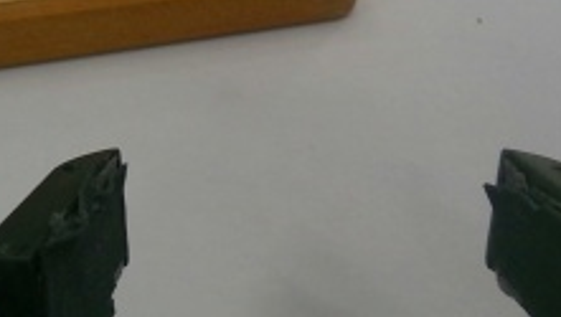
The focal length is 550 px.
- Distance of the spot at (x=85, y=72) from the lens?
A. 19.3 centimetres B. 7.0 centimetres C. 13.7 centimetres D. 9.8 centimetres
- A
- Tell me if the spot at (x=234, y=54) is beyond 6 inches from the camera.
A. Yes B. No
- A
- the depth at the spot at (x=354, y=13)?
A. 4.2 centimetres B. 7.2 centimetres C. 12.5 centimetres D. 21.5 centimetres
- D
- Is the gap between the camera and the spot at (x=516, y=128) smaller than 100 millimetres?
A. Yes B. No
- B
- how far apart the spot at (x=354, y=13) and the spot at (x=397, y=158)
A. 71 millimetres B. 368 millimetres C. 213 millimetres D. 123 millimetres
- A
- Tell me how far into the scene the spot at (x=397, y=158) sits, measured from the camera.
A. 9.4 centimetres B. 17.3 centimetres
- B
